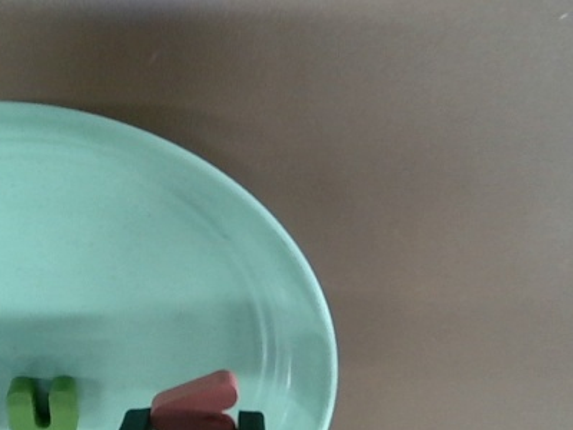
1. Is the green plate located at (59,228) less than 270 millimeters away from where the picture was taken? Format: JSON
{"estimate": true}
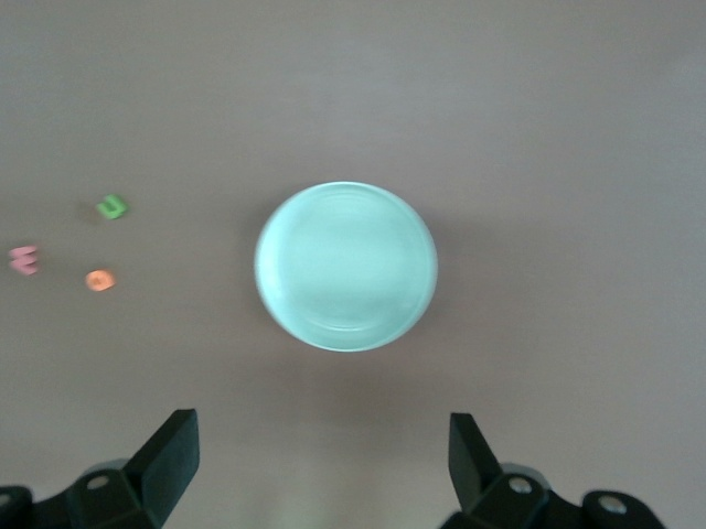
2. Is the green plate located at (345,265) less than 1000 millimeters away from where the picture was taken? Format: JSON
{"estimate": true}
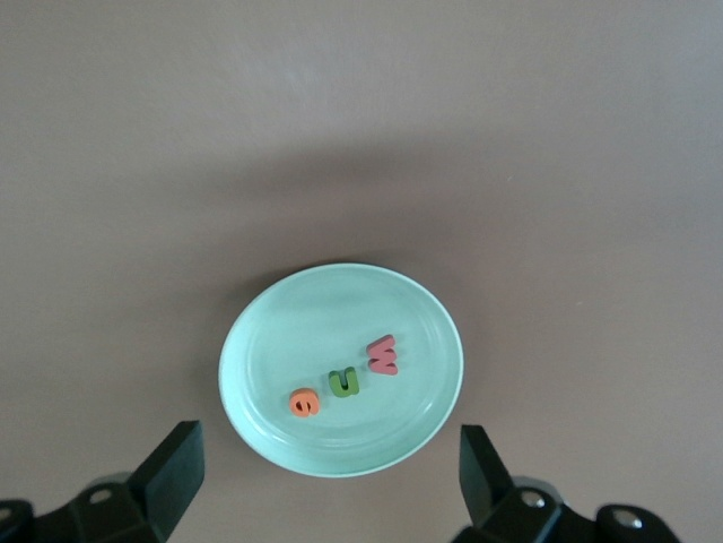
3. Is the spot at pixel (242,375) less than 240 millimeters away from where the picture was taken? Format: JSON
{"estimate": false}
